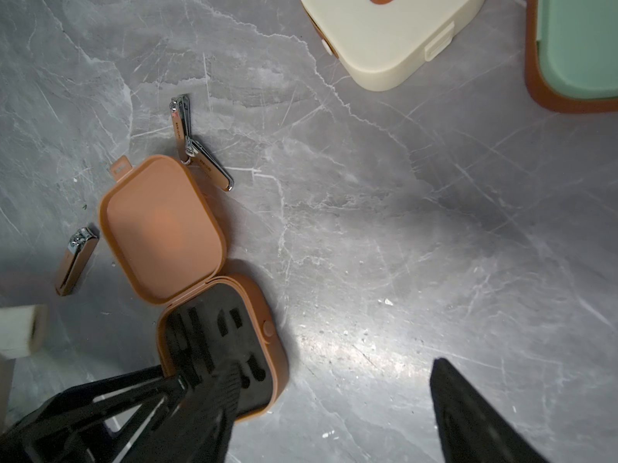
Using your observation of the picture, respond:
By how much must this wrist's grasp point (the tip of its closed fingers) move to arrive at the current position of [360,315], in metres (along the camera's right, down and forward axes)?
(0.034, 0.011, 0.102)

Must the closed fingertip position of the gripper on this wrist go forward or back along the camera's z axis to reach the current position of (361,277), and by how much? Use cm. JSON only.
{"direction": "forward", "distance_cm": 10.1}

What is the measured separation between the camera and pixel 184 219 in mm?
232

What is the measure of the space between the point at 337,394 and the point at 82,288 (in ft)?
0.992

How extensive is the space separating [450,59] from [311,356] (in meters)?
0.228

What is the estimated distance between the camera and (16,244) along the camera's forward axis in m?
0.350

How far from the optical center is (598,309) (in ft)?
0.486

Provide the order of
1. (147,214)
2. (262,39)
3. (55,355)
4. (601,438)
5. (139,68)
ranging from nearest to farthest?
(601,438)
(262,39)
(147,214)
(139,68)
(55,355)

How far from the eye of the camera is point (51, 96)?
1.044 ft

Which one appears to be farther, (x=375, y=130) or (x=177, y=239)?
(x=177, y=239)

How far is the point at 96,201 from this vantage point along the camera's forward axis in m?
0.297

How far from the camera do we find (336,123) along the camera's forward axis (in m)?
0.199

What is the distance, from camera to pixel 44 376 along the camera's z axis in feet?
1.106

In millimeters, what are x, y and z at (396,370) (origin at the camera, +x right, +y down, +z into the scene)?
(65, 95, 190)

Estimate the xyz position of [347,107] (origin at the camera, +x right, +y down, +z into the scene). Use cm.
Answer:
(3.0, -8.8, 19.5)

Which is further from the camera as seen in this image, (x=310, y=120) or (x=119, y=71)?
(x=119, y=71)

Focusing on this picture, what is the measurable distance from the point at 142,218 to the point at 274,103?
6.09 inches

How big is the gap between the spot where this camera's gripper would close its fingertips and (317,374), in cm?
12.9

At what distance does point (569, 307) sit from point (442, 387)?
136 millimetres

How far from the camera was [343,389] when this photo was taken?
204 millimetres

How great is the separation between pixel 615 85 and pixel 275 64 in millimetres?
213

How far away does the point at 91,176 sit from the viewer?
29.8 cm

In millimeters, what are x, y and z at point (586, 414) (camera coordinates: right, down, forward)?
(170, 106, 152)

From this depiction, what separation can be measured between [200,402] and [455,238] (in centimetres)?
16.8

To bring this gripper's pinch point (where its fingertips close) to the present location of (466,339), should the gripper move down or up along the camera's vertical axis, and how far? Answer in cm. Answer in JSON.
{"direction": "down", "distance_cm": 2.0}

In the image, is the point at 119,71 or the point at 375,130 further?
the point at 119,71

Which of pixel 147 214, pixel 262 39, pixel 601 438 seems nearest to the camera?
pixel 601 438
